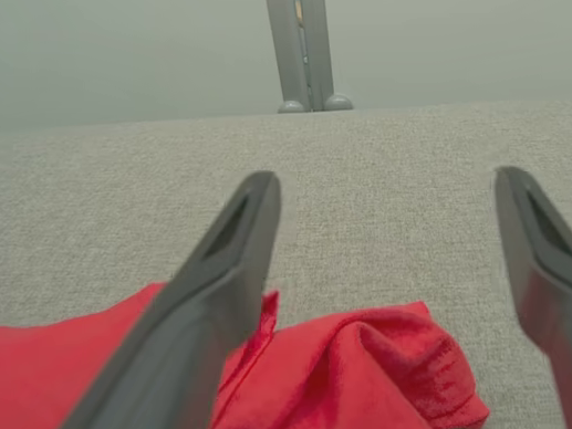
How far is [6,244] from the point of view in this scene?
341mm

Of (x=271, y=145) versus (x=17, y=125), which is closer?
(x=271, y=145)

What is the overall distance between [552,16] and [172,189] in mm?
566

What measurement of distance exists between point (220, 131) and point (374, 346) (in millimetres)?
290

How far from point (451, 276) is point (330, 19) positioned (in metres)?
0.522

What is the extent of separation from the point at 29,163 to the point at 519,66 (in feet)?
1.963

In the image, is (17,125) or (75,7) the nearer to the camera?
(75,7)

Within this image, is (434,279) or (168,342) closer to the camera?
(168,342)

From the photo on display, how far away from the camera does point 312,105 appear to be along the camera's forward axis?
774 millimetres

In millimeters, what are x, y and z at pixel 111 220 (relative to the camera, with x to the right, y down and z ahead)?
(-102, 2, 342)

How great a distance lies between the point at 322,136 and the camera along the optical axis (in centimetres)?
40.1

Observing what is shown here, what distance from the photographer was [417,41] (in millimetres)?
696

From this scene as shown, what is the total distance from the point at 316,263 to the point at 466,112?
0.665 feet

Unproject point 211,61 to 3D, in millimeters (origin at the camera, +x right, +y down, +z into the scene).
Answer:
(-100, -208, 742)

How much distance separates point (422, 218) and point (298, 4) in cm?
47.9

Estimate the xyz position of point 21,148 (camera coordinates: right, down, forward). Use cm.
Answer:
(-20.8, -5.4, 46.0)

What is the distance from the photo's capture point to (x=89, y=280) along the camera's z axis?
302 millimetres

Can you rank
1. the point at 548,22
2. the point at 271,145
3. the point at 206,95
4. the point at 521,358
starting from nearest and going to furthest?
the point at 521,358
the point at 271,145
the point at 548,22
the point at 206,95

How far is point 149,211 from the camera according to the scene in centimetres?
34.4

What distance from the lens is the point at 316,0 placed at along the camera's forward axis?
0.681 meters

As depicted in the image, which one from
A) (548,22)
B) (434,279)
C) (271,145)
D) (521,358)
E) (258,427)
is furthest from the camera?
(548,22)

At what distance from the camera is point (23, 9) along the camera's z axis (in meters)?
0.723

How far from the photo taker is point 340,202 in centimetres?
32.3
